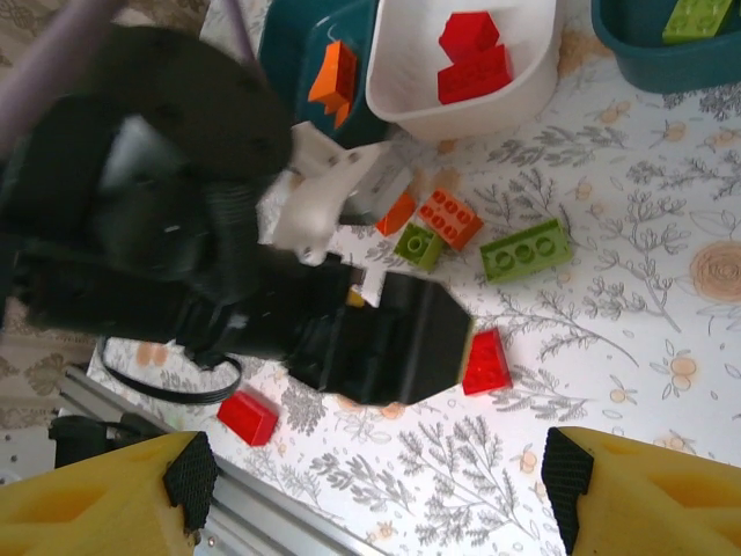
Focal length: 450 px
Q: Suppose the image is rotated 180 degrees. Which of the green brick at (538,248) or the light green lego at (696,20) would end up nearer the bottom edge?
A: The light green lego
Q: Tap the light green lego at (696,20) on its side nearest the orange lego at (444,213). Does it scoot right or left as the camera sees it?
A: Right
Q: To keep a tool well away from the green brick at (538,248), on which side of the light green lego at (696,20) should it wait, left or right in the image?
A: Right
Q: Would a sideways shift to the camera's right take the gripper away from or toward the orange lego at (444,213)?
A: Toward
